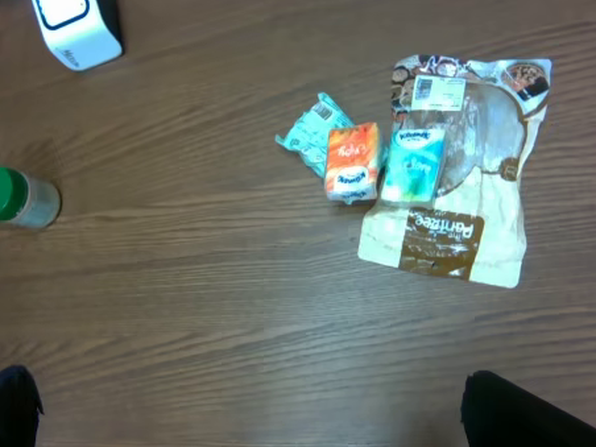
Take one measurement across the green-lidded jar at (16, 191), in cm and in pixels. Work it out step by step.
Real size: about 6.4 cm
Edge pixels: (10, 223), (21, 173)
Size in the image = sqrt((21 - 10)^2 + (223 - 173)^2) = 51 px
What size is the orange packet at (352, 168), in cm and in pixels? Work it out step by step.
Real size: about 7.5 cm
Edge pixels: (349, 202), (356, 127)
Size in the image = sqrt((356 - 349)^2 + (202 - 127)^2) = 75 px
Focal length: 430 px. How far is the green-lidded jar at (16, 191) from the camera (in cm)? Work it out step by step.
Depth = focal length * real size / size in the image = 430 * 6.4 / 51 = 54.0 cm
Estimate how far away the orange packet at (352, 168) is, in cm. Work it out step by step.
Depth = focal length * real size / size in the image = 430 * 7.5 / 75 = 43.0 cm
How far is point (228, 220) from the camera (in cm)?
50.9
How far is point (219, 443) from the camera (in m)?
0.470
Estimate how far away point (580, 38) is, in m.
0.426
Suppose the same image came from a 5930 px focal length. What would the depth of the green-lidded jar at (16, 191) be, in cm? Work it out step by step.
Depth = focal length * real size / size in the image = 5930 * 6.4 / 51 = 744.2 cm
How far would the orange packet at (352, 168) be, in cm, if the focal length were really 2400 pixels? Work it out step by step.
Depth = focal length * real size / size in the image = 2400 * 7.5 / 75 = 240.0 cm
